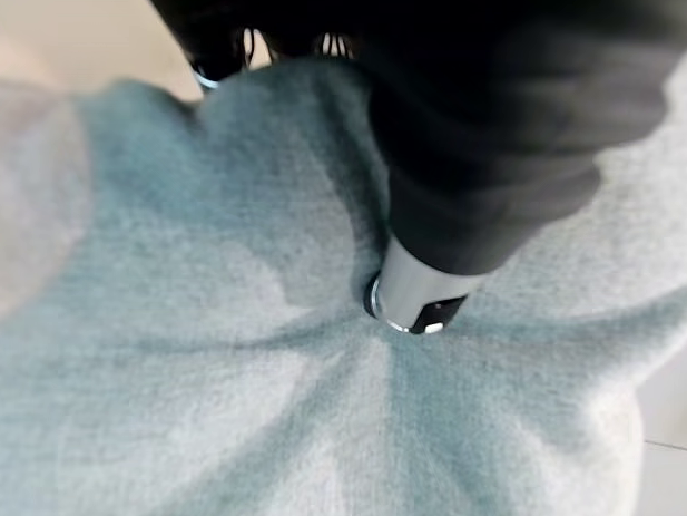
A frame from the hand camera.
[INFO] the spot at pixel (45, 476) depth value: 0.079 m
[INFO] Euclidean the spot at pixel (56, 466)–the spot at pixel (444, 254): 0.102 m
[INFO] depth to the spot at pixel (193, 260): 0.087 m
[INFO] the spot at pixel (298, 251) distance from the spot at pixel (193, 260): 0.026 m
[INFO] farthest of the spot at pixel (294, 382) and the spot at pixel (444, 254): The spot at pixel (294, 382)
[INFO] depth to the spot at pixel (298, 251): 0.090 m
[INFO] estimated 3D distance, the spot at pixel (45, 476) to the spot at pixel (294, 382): 0.060 m
